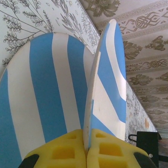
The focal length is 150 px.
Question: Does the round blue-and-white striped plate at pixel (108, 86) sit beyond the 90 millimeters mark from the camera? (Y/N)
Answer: Y

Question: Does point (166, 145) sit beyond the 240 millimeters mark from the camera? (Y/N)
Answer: Y

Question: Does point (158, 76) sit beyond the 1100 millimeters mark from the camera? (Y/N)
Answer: N

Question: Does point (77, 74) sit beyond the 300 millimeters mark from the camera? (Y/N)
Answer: N

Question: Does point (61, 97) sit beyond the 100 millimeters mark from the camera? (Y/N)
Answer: Y

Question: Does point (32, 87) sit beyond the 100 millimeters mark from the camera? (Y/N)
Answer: Y

